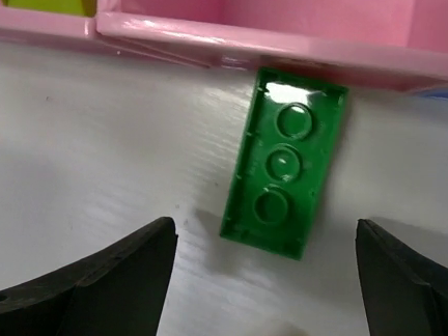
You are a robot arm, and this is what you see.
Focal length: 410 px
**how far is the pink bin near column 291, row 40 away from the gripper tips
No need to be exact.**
The fingertips are 8 cm from the pink bin near column 291, row 40.

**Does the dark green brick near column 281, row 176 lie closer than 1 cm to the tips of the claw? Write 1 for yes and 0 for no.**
0

